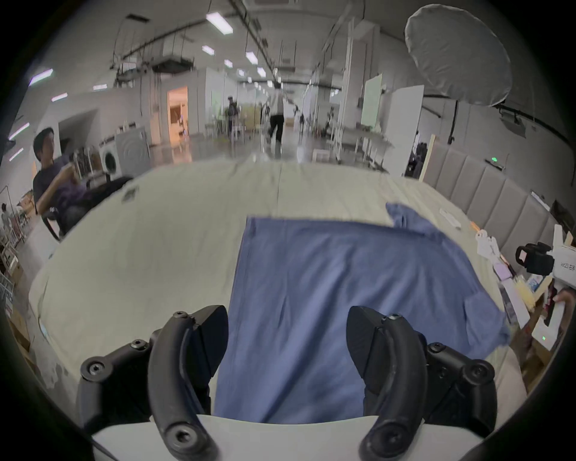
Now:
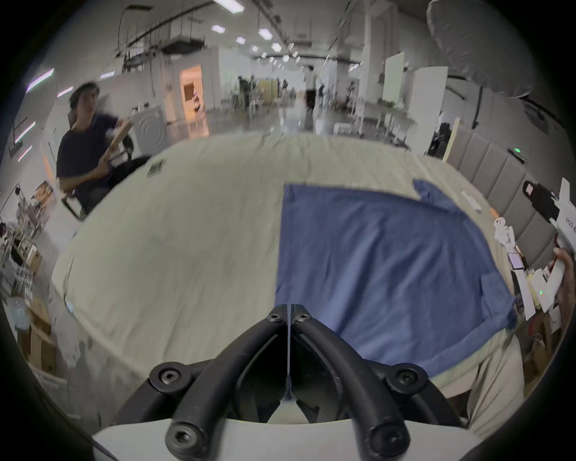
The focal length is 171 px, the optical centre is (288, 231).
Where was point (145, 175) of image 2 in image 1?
[119, 201]
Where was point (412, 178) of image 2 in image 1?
[386, 202]
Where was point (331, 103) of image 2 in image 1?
[311, 130]
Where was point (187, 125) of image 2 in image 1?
[171, 149]
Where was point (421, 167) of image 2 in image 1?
[396, 189]
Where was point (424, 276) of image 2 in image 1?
[397, 312]
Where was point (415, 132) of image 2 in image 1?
[392, 154]
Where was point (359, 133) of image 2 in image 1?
[338, 159]
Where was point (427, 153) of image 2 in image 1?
[404, 175]
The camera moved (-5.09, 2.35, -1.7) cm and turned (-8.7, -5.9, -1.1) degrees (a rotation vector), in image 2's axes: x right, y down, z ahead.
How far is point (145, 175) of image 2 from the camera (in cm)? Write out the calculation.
Same point in image 1: (119, 201)
Lens distortion: too large to triangulate
Depth ≈ 55.9 cm
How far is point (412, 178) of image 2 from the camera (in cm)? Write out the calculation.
Same point in image 1: (386, 202)
Lens distortion: too large to triangulate
Depth ≈ 55.6 cm
